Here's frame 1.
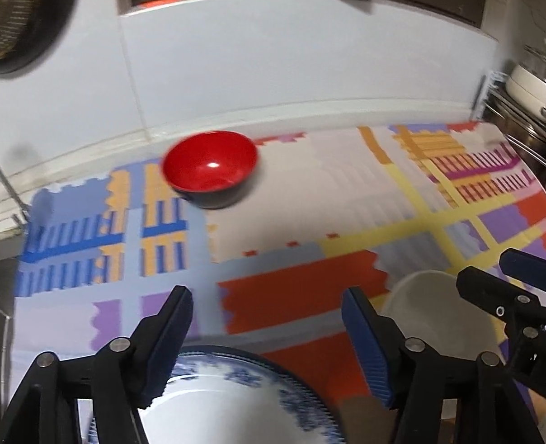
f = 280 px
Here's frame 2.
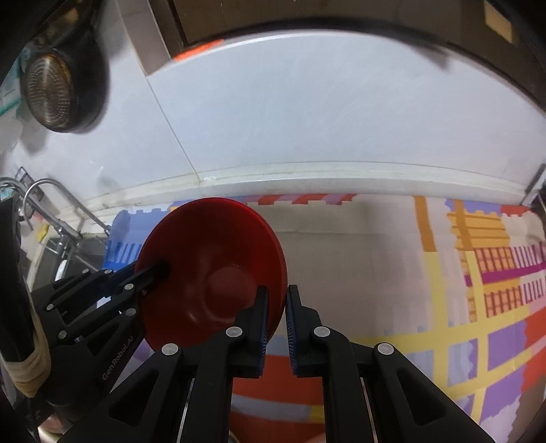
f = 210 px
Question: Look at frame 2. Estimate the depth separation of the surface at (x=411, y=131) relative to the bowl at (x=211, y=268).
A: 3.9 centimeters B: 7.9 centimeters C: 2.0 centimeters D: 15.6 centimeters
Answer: A

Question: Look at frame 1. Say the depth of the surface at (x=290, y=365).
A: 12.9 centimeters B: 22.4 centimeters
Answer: B

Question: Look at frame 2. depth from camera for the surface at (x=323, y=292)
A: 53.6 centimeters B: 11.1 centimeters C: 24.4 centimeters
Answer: C

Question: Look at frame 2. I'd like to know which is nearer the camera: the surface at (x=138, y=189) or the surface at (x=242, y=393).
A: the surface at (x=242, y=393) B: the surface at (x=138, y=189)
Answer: A

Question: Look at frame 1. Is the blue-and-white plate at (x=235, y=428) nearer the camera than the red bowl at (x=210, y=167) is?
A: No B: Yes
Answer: B

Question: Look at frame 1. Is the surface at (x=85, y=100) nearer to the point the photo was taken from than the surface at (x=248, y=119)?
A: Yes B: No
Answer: A

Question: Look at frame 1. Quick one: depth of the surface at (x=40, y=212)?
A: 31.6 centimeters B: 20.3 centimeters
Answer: A

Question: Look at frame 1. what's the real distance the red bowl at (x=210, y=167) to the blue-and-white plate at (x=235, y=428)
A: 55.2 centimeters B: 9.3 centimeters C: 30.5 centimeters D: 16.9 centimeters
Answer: C

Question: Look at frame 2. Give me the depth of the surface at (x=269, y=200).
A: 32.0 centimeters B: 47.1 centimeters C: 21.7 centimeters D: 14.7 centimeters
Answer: A

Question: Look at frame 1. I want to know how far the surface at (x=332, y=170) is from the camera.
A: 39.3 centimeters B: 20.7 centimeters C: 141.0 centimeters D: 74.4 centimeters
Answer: A

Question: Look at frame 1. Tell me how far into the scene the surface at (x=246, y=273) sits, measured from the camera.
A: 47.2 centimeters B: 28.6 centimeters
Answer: B

